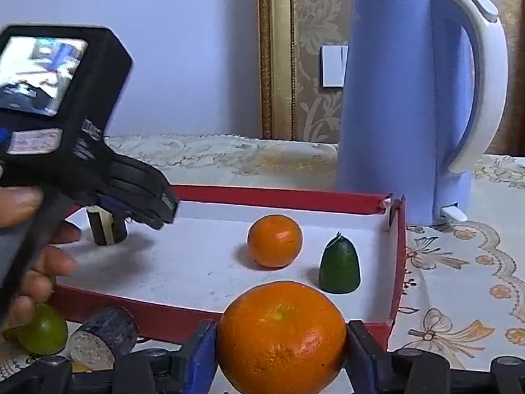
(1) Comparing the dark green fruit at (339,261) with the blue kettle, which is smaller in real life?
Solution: the dark green fruit
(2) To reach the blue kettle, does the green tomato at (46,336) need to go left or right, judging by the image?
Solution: right
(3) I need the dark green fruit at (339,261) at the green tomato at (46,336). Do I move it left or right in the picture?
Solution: left
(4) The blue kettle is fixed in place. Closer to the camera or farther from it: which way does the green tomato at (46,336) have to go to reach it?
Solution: farther
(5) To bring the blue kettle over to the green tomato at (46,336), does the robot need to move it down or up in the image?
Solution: down
